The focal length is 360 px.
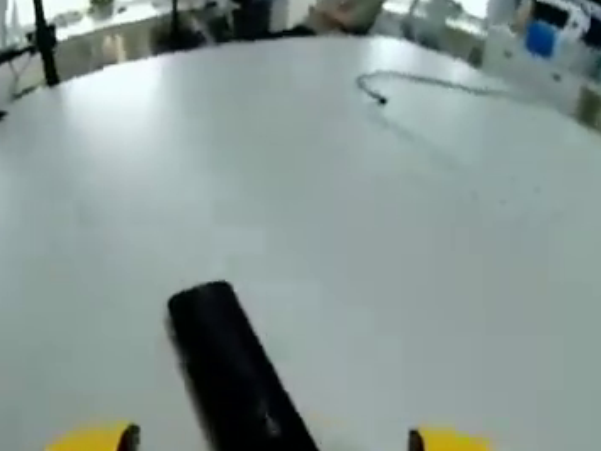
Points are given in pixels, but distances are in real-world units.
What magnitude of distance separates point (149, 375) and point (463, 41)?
9.527 feet

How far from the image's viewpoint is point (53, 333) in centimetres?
16.3

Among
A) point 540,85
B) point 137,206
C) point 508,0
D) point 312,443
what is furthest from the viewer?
point 508,0

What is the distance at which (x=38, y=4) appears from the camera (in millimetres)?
561

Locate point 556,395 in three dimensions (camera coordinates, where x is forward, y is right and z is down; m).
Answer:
(0.151, 0.151, 0.092)

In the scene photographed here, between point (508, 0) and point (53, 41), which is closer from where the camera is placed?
point (53, 41)

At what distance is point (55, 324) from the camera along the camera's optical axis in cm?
16.8

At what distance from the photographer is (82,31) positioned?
1659 mm

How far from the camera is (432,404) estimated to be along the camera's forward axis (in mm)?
151

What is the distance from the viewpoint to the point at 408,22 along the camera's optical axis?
7.846 feet

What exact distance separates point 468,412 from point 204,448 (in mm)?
127

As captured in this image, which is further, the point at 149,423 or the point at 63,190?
the point at 63,190

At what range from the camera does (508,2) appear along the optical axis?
3406mm

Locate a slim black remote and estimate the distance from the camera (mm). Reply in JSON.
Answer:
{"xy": [259, 431], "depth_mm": 127}

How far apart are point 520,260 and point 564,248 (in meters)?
0.069

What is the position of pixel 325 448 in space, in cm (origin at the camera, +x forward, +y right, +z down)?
(13.3, 1.3, 9.5)

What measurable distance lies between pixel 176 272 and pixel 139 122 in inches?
10.20

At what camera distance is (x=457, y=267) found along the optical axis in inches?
8.94

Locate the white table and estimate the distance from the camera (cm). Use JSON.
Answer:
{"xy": [518, 280], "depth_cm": 22.0}
